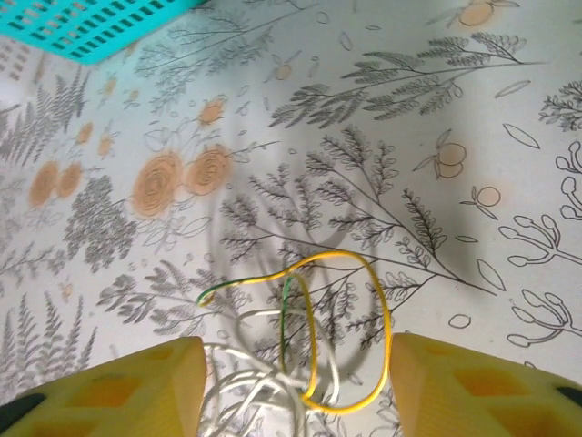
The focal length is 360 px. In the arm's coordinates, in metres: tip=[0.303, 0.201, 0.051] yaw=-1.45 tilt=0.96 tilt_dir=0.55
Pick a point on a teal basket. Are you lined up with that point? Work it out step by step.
Teal basket: pixel (84, 31)
Where the gripper would land if lowered straight down: (352, 356)
Offset right in the image ≈ -0.171 m
Offset up in the image ≈ 0.225 m
Image right, in the arm's axes = (cos(yaw), sin(yaw)) = (cos(-1.45), sin(-1.45)) = (0.121, -0.993)
Image up, in the arm's axes = (-sin(yaw), cos(yaw)) = (0.993, 0.121)
Move = offset right · image right + offset up · image up = -0.171 · (0.121, -0.993) + 0.225 · (0.993, 0.121) = (0.203, 0.197) m
Target = tip + move = (0.303, 0.201) + (0.203, 0.197) = (0.506, 0.398) m
Distance to move = √(0.203² + 0.197²) = 0.283 m
Lined up (within 0.02 m)? 0.283 ≥ 0.02, so no
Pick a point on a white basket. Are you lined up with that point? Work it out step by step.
White basket: pixel (21, 59)
Where the gripper would land if lowered straight down: (352, 356)
Offset right in the image ≈ -0.306 m
Offset up in the image ≈ 0.281 m
Image right, in the arm's axes = (cos(yaw), sin(yaw)) = (cos(-1.45), sin(-1.45)) = (0.121, -0.993)
Image up, in the arm's axes = (-sin(yaw), cos(yaw)) = (0.993, 0.121)
Move = offset right · image right + offset up · image up = -0.306 · (0.121, -0.993) + 0.281 · (0.993, 0.121) = (0.242, 0.338) m
Target = tip + move = (0.303, 0.201) + (0.242, 0.338) = (0.545, 0.539) m
Distance to move = √(0.242² + 0.338²) = 0.416 m
Lined up (within 0.02 m)? 0.416 ≥ 0.02, so no
